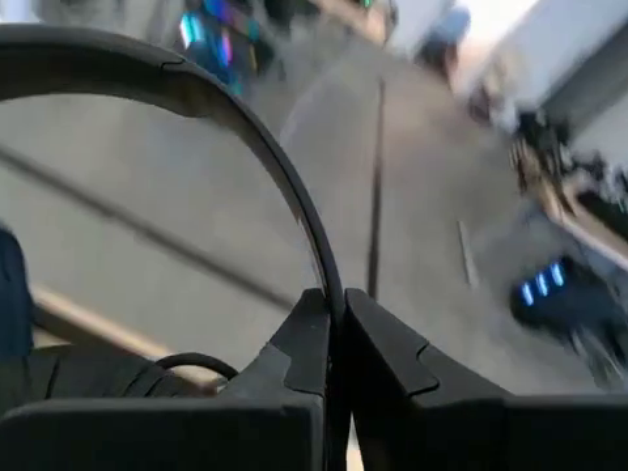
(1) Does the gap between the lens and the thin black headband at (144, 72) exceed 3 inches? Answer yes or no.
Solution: yes
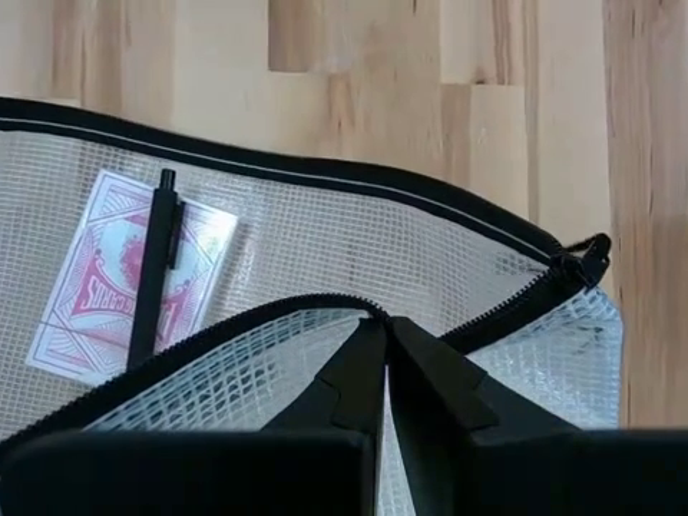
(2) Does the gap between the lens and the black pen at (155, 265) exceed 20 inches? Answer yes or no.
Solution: no
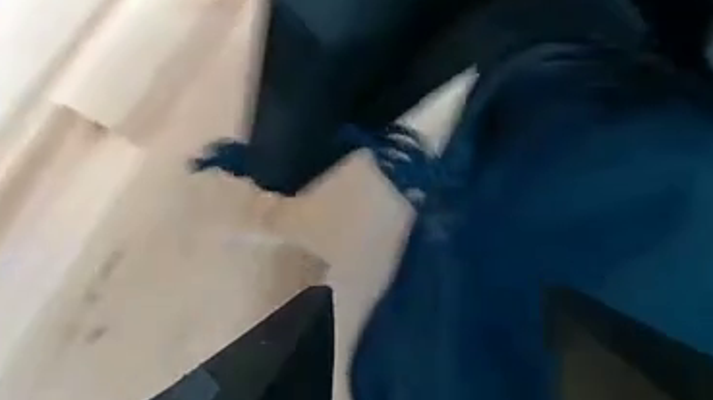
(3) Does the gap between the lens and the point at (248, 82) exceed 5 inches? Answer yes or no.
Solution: yes
